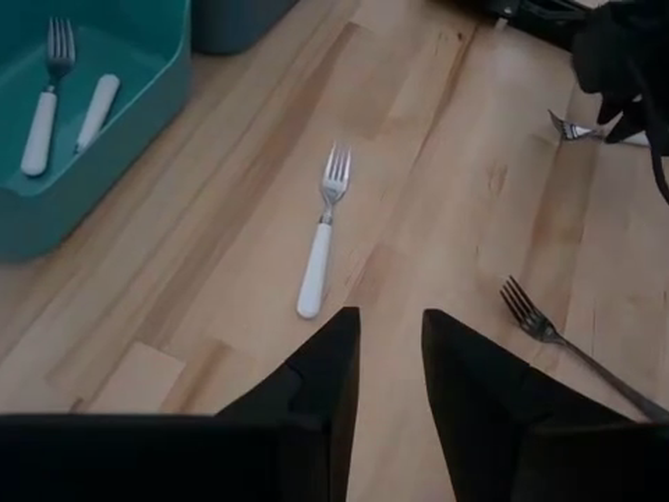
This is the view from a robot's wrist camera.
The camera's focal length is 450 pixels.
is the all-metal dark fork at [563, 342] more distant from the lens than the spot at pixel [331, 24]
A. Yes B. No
B
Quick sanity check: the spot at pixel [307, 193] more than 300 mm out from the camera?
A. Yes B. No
A
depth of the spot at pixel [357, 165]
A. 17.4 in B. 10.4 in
A
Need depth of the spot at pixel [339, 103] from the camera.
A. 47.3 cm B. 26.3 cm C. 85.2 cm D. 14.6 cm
A
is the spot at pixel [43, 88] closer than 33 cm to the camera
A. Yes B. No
B
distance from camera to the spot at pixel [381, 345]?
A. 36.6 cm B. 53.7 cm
A
